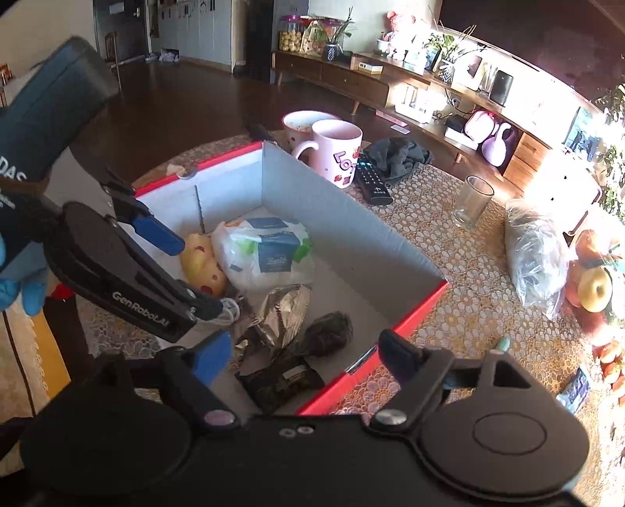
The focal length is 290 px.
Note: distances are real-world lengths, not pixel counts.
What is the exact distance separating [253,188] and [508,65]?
176.9cm

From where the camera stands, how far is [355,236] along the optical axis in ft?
0.972

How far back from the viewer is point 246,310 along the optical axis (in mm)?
275

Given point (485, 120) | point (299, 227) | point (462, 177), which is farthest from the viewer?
point (462, 177)

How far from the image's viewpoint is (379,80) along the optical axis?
59.46 inches

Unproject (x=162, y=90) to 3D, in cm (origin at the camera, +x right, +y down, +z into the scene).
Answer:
(-145.2, -178.9, 229.2)

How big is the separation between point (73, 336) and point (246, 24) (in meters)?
2.834

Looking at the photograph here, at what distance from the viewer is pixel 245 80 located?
2.363m

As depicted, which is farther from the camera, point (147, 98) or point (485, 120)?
point (147, 98)

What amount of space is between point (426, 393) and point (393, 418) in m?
0.015

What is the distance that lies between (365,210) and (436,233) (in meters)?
0.213

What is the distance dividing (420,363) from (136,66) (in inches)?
205.80

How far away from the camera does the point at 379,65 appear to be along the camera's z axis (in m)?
1.536

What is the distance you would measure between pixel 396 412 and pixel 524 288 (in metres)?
0.406

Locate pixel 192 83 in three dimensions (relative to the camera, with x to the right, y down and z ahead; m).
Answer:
(-1.147, -1.860, 2.364)

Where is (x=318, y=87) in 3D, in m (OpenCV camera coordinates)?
(0.104, -1.524, 2.137)

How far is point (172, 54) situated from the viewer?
3.088 metres

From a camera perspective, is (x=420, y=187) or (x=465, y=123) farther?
(x=465, y=123)

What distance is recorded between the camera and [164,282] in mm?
140

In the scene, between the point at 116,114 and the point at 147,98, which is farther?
the point at 147,98

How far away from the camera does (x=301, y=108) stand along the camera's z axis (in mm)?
1913

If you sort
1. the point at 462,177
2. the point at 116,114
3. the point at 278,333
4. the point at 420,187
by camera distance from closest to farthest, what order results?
the point at 278,333 → the point at 420,187 → the point at 462,177 → the point at 116,114

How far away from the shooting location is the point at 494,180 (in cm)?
133.5
